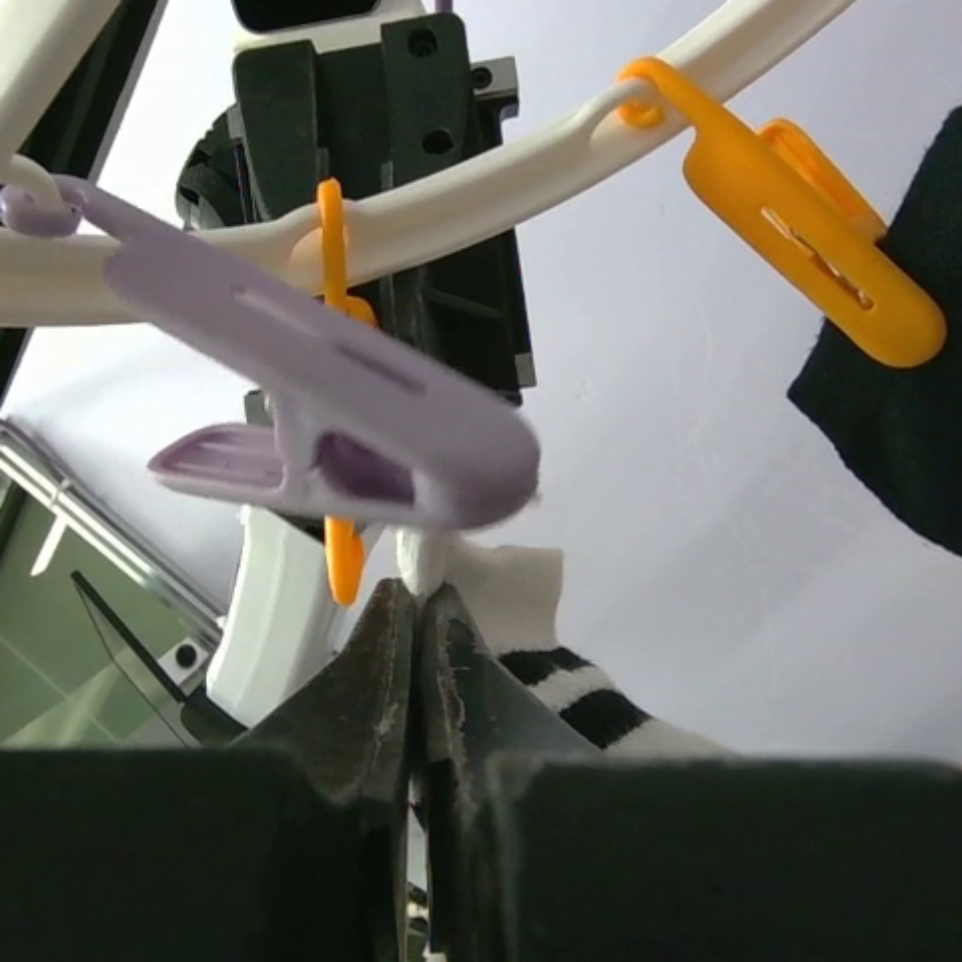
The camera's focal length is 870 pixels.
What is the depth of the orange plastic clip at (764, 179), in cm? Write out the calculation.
Physical size ≈ 7.3 cm
Endpoints: (636, 60), (942, 343)
Size in the image = √((942 - 636)² + (343 - 60)²) = 417 px
Depth = focal length · physical size / size in the image = 870 · 7.3 / 417 = 15.2 cm
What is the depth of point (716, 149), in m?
0.149
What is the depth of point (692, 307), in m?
0.678
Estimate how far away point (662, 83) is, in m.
0.154
